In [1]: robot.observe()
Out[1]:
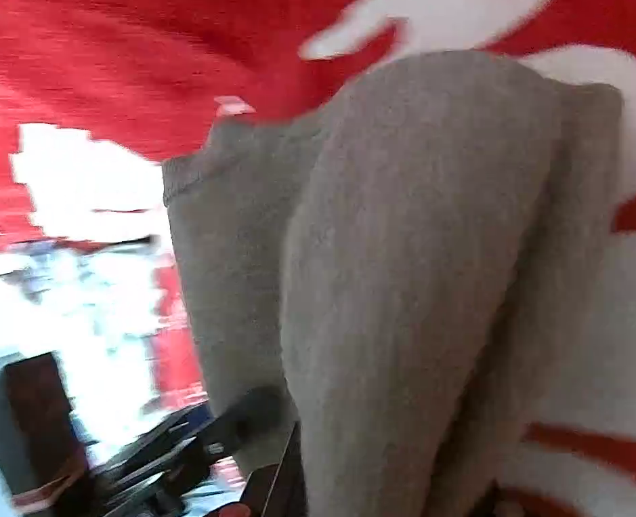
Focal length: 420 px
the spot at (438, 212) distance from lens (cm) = 8.5
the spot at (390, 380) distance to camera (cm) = 8.3
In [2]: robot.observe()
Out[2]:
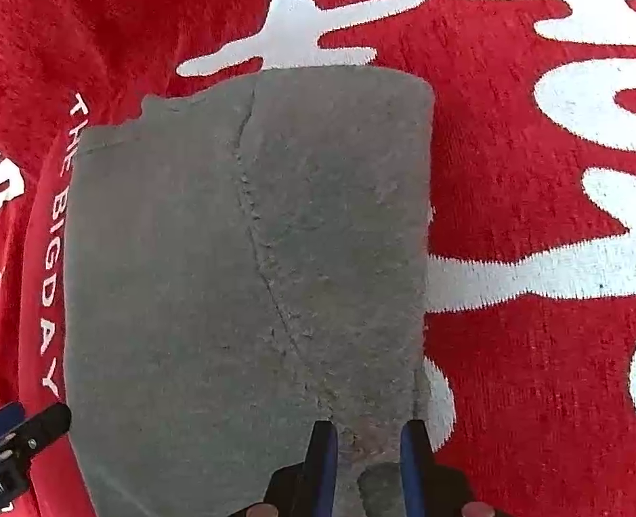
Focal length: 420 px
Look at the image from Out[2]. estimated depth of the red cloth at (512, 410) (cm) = 16.0
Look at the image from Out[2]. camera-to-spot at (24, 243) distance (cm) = 41.8
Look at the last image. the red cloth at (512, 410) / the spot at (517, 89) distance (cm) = 16.5
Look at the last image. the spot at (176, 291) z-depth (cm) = 20.1
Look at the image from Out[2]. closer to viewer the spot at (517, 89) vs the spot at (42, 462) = spot at (517, 89)
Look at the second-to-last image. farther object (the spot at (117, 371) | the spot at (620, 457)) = spot at (117, 371)
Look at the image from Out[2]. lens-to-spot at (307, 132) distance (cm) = 18.8
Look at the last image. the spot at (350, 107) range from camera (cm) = 18.5
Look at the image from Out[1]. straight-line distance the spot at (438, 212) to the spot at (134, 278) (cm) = 85.0
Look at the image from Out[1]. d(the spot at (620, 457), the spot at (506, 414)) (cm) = 6.2
